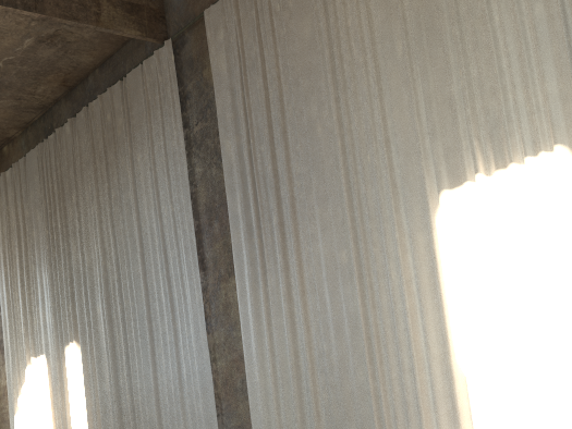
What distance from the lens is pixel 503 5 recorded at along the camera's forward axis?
1084 centimetres

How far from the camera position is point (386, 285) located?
11.9 meters

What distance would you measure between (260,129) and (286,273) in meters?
2.22

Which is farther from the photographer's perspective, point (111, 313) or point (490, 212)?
point (111, 313)

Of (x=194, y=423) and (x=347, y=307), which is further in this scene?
(x=194, y=423)

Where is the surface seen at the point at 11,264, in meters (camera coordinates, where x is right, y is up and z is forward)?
(-5.90, -1.08, 20.61)

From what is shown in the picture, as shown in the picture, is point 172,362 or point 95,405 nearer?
point 172,362

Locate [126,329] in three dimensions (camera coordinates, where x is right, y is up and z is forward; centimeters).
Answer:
(-282, -203, 1683)

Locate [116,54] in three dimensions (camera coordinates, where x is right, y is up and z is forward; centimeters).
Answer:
(-309, 286, 1793)

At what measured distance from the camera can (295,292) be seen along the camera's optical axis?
13.3m

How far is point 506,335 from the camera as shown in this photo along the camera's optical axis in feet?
33.9

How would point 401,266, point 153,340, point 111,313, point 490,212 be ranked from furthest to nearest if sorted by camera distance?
point 111,313
point 153,340
point 401,266
point 490,212

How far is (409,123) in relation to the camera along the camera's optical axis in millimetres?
11842

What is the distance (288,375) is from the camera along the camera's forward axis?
13.3 meters

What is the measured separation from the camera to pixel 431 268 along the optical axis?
1135 cm

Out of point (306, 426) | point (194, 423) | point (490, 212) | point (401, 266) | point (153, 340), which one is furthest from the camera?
point (153, 340)

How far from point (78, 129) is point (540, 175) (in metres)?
10.7

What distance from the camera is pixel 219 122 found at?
14.9 metres

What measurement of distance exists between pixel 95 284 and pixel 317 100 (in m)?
6.67

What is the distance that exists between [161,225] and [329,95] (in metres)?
4.38

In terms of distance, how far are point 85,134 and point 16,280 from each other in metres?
4.10

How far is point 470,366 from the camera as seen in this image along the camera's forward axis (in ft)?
35.1

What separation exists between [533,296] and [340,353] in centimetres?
311
